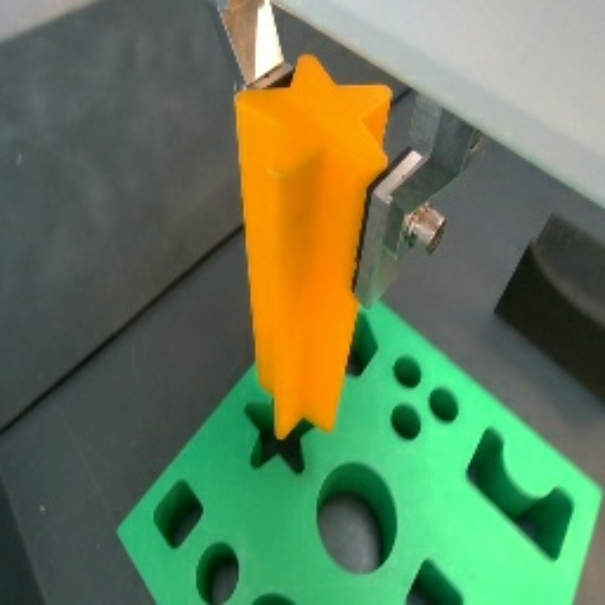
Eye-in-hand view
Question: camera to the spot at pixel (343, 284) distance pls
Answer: 14.2 cm

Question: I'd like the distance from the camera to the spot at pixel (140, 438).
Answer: 31.7 cm

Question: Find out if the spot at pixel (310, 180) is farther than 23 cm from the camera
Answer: no

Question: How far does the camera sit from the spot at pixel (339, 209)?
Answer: 12.4 cm

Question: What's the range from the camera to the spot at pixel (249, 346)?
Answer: 35.9 cm

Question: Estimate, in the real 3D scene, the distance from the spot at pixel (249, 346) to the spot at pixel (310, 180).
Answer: 25.2 cm

